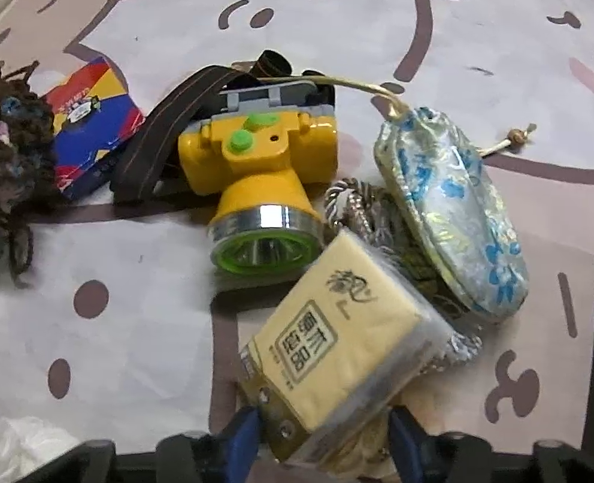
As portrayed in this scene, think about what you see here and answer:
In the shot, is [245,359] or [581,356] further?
[581,356]

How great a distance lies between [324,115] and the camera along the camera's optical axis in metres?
0.199

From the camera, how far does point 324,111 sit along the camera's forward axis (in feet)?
0.657

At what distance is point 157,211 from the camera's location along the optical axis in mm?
231

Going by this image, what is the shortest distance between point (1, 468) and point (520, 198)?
0.294 metres

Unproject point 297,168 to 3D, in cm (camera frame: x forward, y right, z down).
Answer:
(20.2, 0.0, -3.3)

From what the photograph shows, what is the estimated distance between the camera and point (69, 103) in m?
0.242

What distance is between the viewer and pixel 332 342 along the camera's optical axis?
0.433ft

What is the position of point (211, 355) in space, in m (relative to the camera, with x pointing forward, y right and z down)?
(0.202, -0.040, 0.052)

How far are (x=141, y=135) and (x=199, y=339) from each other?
10.3 centimetres

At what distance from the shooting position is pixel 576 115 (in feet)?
0.846

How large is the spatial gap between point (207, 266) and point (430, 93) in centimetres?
16.8

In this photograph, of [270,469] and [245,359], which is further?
[270,469]

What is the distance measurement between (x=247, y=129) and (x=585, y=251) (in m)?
0.194

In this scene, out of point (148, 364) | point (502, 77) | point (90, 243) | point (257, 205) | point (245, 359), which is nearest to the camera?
point (245, 359)

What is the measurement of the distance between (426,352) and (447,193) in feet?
0.199

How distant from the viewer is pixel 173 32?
288 millimetres

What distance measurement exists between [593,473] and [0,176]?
0.246 m

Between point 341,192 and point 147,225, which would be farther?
point 147,225

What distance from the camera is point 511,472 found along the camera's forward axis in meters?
0.076

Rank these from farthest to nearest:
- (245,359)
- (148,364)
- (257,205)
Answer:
(148,364) > (257,205) > (245,359)

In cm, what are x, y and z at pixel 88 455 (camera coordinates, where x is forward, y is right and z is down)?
(7.9, -4.5, 4.3)

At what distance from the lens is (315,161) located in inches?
7.95
